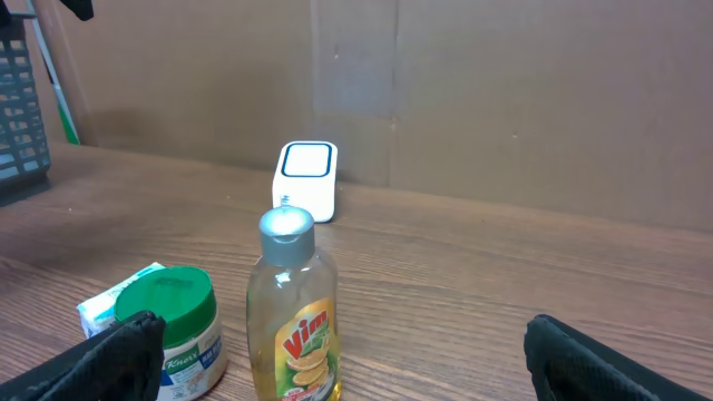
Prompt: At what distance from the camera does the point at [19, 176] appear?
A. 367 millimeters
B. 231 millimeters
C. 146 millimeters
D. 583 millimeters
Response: D

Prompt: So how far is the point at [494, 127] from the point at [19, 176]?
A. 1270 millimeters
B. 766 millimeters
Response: B

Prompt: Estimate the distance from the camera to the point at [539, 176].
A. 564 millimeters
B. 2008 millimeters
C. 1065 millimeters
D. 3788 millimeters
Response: A

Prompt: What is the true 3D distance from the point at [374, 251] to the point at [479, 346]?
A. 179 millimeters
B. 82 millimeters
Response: A

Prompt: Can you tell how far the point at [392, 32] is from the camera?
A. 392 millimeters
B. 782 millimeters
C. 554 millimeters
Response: C

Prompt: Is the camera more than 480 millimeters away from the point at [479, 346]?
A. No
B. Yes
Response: A

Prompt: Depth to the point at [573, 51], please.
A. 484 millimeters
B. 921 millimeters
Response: A

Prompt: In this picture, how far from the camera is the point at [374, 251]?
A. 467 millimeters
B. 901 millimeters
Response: A

